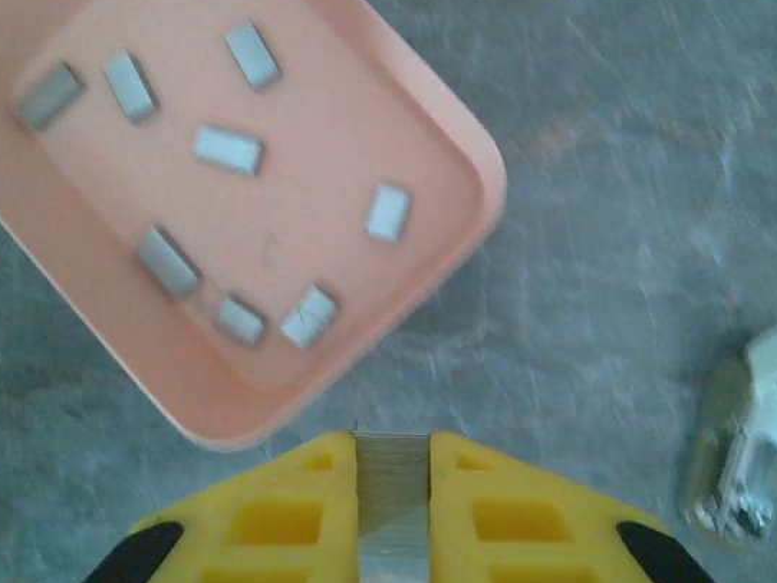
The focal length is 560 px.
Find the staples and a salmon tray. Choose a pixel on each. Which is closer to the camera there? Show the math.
Staples: pixel (227, 148), depth ~ 20.9 cm
Salmon tray: pixel (486, 191), depth ~ 16.7 cm
Depths: 16.7 < 20.9
Closer to the camera: salmon tray
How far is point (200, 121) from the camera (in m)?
0.216
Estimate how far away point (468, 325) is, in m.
0.208
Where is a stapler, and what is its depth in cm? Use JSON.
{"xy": [759, 435], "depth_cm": 17.8}
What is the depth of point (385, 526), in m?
0.095
